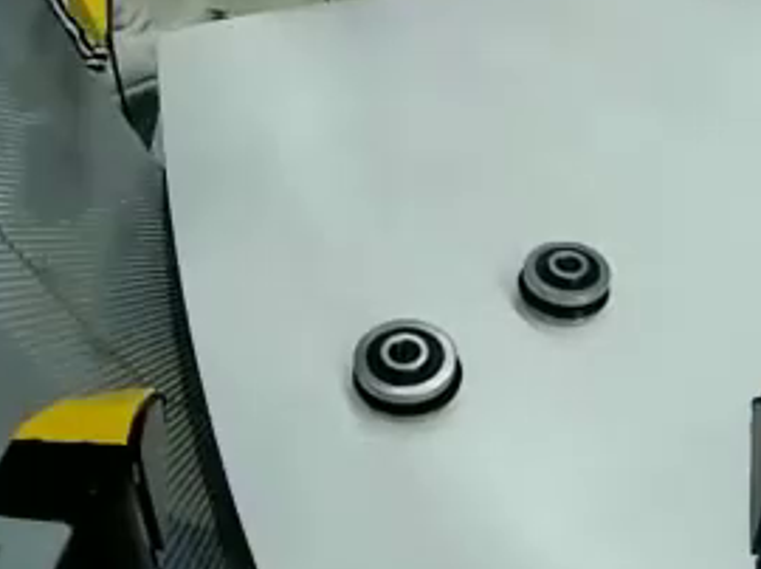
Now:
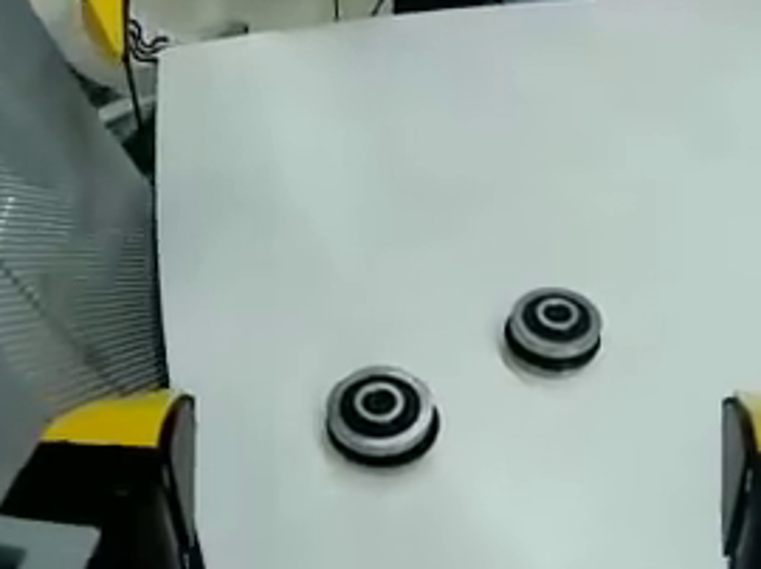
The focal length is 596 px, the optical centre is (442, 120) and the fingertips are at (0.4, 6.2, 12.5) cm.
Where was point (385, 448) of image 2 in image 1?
[412, 396]
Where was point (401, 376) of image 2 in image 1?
[424, 327]
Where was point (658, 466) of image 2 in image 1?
[672, 409]
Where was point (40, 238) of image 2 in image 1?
[48, 215]
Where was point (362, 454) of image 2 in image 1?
[389, 403]
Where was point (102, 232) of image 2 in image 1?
[110, 207]
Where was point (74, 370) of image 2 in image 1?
[83, 340]
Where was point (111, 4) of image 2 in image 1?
out of view
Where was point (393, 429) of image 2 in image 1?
[419, 377]
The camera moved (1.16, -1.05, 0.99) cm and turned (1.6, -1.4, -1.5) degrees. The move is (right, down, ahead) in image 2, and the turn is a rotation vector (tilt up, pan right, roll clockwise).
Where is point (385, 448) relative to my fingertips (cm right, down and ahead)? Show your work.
Same point in image 1: (412, 396)
Lens distortion: too large to triangulate
Depth ≈ 19.5 cm
Right of the camera ≈ -2.1 cm
Down from the camera ≈ 12.1 cm
Offset = (right, down, depth) - fingertips = (-2.1, 12.1, 19.5) - (0.4, 6.2, 12.5) = (-2.5, 5.9, 7.0) cm
Is that point where the fingertips would close? no
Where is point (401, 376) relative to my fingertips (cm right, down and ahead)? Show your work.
Same point in image 1: (424, 327)
Lens distortion: too large to triangulate
Depth ≈ 22.3 cm
Right of the camera ≈ -1.6 cm
Down from the camera ≈ 10.3 cm
Offset = (right, down, depth) - fingertips = (-1.6, 10.3, 22.3) - (0.4, 6.2, 12.5) = (-2.0, 4.1, 9.8) cm
Is that point where the fingertips would close? no
